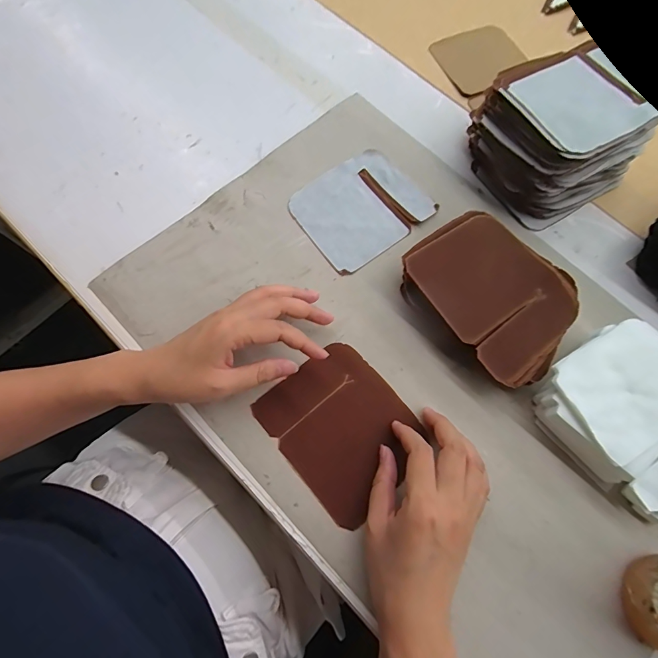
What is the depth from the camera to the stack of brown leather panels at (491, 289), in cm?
36.1
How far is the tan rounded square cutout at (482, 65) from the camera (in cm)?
48.6
